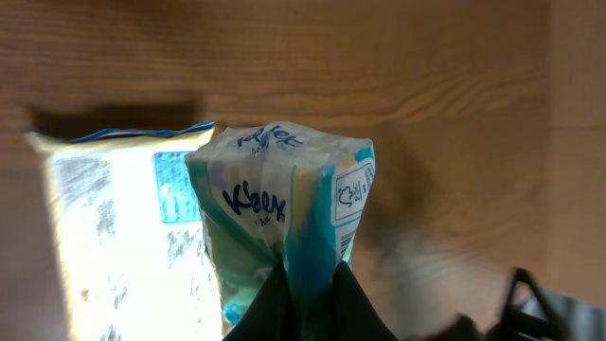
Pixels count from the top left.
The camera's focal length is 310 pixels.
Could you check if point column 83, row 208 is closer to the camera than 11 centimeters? No.
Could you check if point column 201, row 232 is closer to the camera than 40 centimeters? Yes.
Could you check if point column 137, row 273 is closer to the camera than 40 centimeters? Yes.
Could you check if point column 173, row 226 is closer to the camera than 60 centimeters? Yes.
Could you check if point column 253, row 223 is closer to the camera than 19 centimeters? Yes.
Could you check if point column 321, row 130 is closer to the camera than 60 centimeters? Yes.
